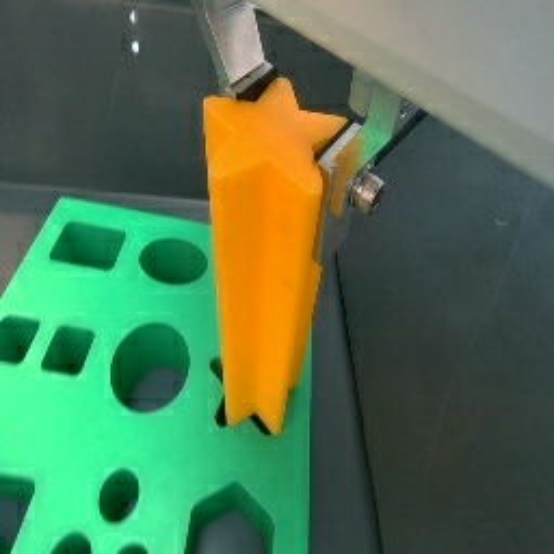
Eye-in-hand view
The spot at pixel x=325, y=128 is how far from the camera?
=> 12.1 cm
The spot at pixel x=176, y=412 is how far from the camera?
=> 21.8 cm
The spot at pixel x=156, y=338 is how far from the camera?
=> 25.7 cm
The spot at pixel x=63, y=453 is how far from the camera?
=> 19.8 cm
